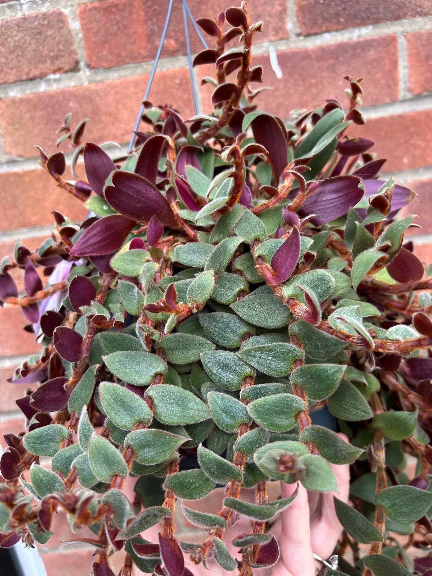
Is pixel (415, 43) farther from the camera than the dark purple leaf near (138, 198)?
=> yep
What's the depth of the red brick near (326, 75) in this frame? Roughly is fine. Write numbers in words.
=> fifty-seven centimetres
pixel (366, 17) further from lens than the green leaf with white hairs near (177, 405)
=> yep
Say the depth of pixel (129, 402). Roughly is fine. Write numbers in words.
=> twenty-seven centimetres
In three-dimensional space, how far apart are the red brick near (326, 75) and pixel (415, 43)? Roughly is fine. Write numbers in words.
=> ten centimetres
How far away does pixel (323, 282) sit from the point where this was shot? Roughly is fine. Write numbers in words.
=> twenty-nine centimetres
